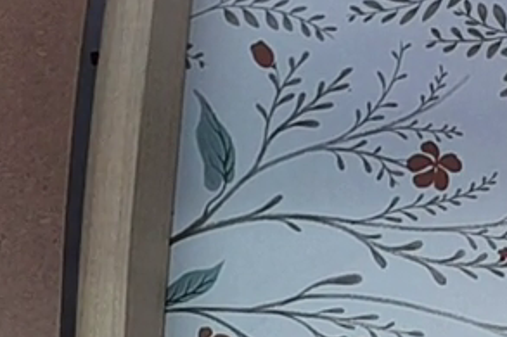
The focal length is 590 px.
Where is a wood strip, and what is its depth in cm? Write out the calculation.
Position in the image: (137, 94)
Opposite edges: (87, 189), (171, 195)
Size in the image = √((171 − 87)² + (195 − 189)²) = 84 px
Physical size ≈ 2.7 cm
Depth = focal length × physical size ÷ size in the image = 590 × 2.7 ÷ 84 = 19.0 cm
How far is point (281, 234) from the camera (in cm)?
17.9
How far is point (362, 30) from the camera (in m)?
0.174
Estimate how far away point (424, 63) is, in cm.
16.6
